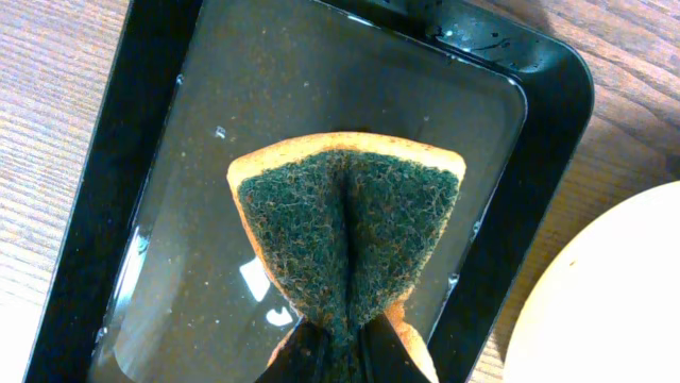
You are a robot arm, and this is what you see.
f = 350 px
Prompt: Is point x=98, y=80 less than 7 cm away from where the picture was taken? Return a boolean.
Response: false

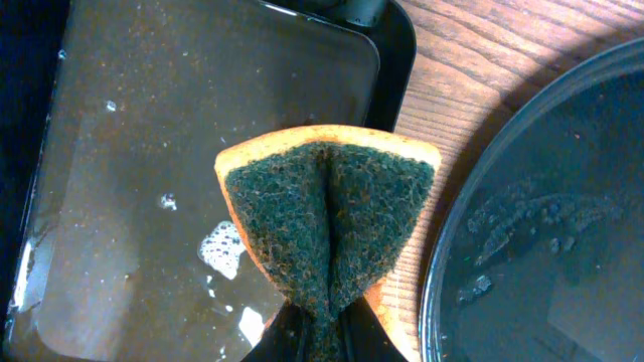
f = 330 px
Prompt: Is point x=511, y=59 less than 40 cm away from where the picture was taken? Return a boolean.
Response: true

